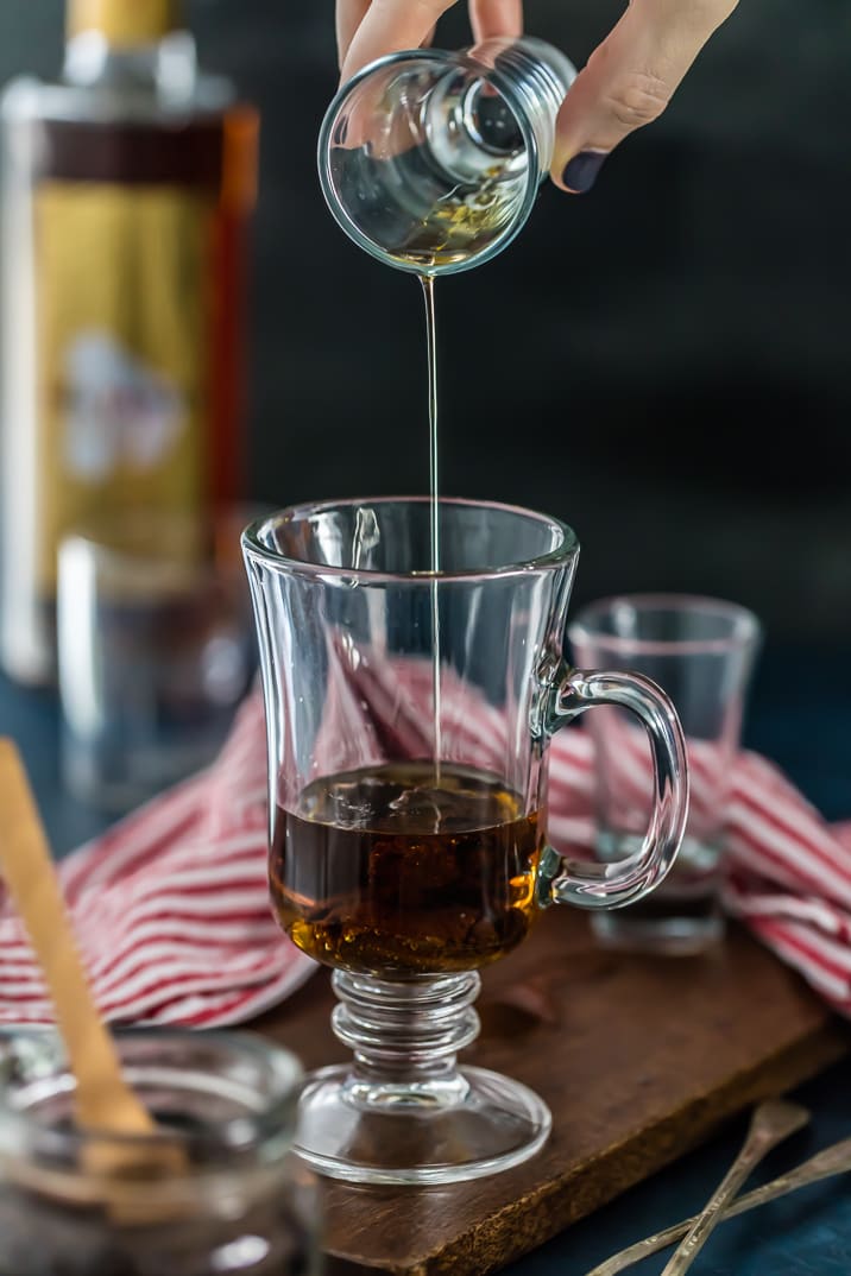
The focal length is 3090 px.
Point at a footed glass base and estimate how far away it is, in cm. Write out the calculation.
Pixel: (418, 1128)
Endpoints: (298, 1131), (552, 1123)
Span in the image = √((552 - 298)² + (1131 - 1123)²) = 254 px
True span ≈ 5.7 cm
Depth = focal length × true span / span in the image = 3090 × 5.7 / 254 = 69.3 cm
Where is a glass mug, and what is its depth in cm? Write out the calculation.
Pixel: (427, 804)
Endpoints: (427, 498), (427, 1182)
Span in the image = 1182 - 498 = 684 px
True span ≈ 15.2 cm
Depth = focal length × true span / span in the image = 3090 × 15.2 / 684 = 68.7 cm
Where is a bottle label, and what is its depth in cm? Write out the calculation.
Pixel: (119, 354)
Endpoints: (50, 591), (131, 189)
Span in the image = √((131 - 50)² + (591 - 189)²) = 410 px
True span ≈ 14.2 cm
Depth = focal length × true span / span in the image = 3090 × 14.2 / 410 = 107.0 cm
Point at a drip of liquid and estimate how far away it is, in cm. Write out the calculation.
Pixel: (435, 528)
Endpoints: (428, 275), (439, 779)
Span in the image = √((439 - 428)² + (779 - 275)²) = 504 px
True span ≈ 11.7 cm
Depth = focal length × true span / span in the image = 3090 × 11.7 / 504 = 71.7 cm
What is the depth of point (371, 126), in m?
0.690
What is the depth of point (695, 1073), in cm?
73.8
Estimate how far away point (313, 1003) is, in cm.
77.2
